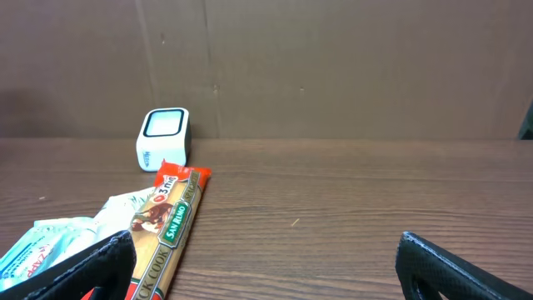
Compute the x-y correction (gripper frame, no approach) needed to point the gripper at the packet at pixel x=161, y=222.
left 5.0 inches; down 5.8 inches
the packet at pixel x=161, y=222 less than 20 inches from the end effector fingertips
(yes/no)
yes
